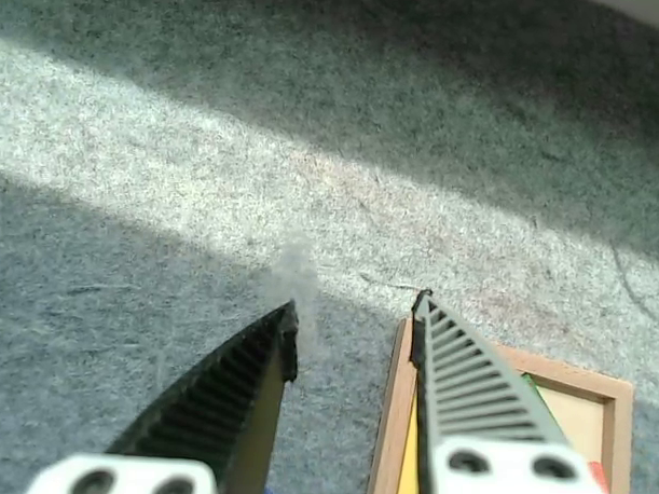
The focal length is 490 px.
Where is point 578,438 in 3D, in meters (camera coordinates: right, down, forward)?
(0.118, 0.091, 0.233)

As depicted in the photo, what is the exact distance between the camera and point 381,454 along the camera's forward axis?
204mm

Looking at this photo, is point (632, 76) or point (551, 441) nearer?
point (551, 441)

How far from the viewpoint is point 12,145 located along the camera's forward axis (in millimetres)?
214

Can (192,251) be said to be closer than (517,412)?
No

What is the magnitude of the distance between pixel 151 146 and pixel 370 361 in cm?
14.3

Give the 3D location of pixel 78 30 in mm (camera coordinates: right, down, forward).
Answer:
(-123, -106, 238)

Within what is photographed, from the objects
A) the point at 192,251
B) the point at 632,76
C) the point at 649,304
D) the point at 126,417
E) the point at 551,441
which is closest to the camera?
the point at 551,441

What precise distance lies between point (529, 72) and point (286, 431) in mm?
249

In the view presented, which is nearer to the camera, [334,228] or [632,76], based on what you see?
[334,228]

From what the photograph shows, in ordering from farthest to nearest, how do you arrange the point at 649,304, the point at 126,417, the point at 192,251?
the point at 649,304
the point at 192,251
the point at 126,417

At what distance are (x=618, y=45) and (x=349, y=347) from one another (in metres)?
0.276

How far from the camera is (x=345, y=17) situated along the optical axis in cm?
27.8

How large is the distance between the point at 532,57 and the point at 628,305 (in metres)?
0.158

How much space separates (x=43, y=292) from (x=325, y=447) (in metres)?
0.133

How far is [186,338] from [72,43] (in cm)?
15.4

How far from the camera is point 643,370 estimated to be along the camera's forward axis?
25.5cm

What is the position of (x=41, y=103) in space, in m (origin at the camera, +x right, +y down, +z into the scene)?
(-0.132, -0.066, 0.223)

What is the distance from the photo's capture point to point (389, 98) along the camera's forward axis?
26.9 centimetres

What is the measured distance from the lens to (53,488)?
0.231ft

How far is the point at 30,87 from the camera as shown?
22.4 centimetres

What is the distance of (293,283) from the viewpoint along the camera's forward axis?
0.225 m

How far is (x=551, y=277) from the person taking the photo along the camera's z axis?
0.850ft
